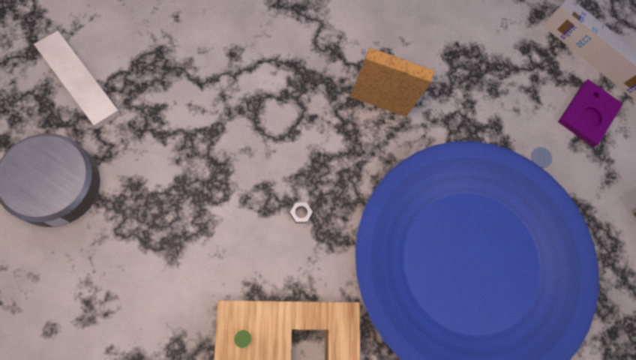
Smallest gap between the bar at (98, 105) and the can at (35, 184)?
About 1.0 inches.
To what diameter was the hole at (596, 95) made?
About 0.3 inches.
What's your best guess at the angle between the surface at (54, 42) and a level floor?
About 0°.
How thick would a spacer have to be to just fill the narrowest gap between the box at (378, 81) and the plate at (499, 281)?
About 1.8 inches.
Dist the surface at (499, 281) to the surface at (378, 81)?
About 9.4 inches.
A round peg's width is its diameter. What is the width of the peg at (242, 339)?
About 0.6 inches.
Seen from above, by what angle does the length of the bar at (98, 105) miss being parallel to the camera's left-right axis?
About 51°.
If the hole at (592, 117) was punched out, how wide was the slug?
About 1.0 inches.
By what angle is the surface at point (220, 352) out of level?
About 0°.
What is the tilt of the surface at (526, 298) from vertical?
About 90°.
